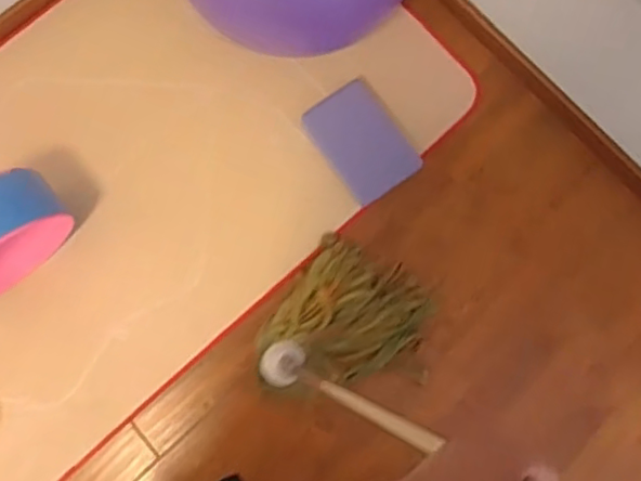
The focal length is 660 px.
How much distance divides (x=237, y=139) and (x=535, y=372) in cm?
73.6

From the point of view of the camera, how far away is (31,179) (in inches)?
42.29

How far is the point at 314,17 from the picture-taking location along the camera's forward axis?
1217 millimetres

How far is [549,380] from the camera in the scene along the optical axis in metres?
1.358

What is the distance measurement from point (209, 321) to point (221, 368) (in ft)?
0.306

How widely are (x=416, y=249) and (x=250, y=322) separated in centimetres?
35.5

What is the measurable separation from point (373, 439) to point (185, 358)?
0.381 metres

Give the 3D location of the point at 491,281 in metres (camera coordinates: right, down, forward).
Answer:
(0.333, 0.073, 1.360)

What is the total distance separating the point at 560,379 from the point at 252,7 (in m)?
0.926

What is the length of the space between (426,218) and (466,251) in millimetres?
104

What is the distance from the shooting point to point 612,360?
137.7cm

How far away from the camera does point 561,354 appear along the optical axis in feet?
4.477

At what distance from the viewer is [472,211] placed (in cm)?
135.6

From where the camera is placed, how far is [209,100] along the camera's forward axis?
4.225ft

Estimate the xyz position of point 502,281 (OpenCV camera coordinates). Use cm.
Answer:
(35.6, 7.3, 136.2)

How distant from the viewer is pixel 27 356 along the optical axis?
1255mm

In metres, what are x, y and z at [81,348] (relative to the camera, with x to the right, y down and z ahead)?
(-0.463, 0.203, 1.284)

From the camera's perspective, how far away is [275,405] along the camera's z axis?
4.341 ft
